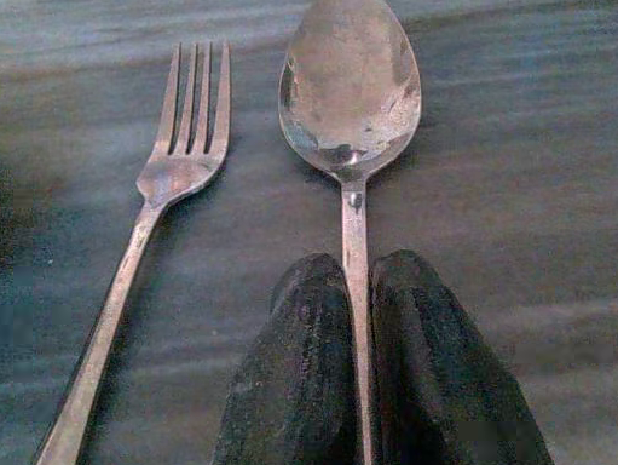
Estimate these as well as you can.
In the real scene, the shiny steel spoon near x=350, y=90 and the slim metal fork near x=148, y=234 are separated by 2.6 inches, point to point.
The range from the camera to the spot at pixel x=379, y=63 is 5.3 inches.
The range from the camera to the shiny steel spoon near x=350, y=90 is 5.3 inches.
